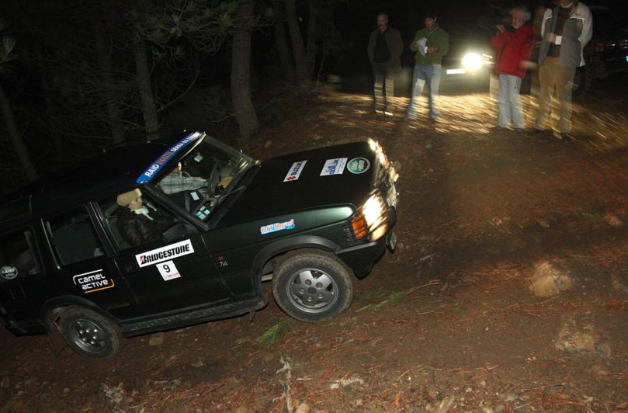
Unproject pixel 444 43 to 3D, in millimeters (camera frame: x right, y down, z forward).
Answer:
(2132, -2683, 7958)

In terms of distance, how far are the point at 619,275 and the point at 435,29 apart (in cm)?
516

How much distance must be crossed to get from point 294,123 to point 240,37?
2074 mm

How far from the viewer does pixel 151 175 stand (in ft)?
15.0

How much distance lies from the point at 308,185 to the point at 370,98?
24.4ft

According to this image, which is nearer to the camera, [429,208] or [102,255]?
[102,255]

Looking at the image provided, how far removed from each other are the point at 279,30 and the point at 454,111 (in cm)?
817

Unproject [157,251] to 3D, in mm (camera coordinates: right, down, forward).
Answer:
(-1526, 444, 4567)

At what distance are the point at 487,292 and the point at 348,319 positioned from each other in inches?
52.2

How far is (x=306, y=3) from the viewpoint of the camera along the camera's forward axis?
15295mm

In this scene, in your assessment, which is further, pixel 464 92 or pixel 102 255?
pixel 464 92

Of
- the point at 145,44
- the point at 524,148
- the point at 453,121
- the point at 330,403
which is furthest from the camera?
the point at 145,44

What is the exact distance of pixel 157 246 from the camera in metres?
4.57

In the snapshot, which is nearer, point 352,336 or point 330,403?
point 330,403

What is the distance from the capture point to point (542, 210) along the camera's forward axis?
18.6ft

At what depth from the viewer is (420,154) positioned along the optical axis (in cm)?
757

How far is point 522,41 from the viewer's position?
23.4ft

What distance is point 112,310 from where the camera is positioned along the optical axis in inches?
195

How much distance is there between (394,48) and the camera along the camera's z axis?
28.5ft

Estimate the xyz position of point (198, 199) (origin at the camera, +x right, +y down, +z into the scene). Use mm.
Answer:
(-1260, -72, 5113)

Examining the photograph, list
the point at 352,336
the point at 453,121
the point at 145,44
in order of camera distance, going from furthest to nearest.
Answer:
the point at 145,44, the point at 453,121, the point at 352,336

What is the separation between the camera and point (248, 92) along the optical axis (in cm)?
1062

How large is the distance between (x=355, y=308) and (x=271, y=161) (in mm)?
2059
